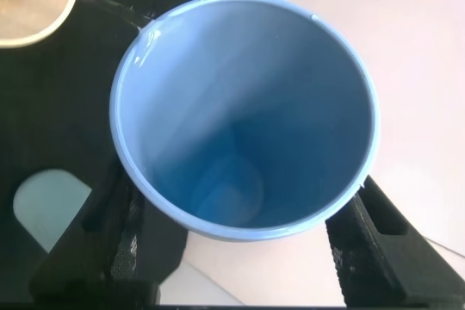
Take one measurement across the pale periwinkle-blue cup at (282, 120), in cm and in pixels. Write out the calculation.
Actual size ≈ 7.5 cm
Edge pixels: (110, 120), (375, 120)
Size in pixels = 375 − 110 = 265 px
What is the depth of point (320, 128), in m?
0.11
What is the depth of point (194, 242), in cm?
75.2
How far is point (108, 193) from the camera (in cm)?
8.4
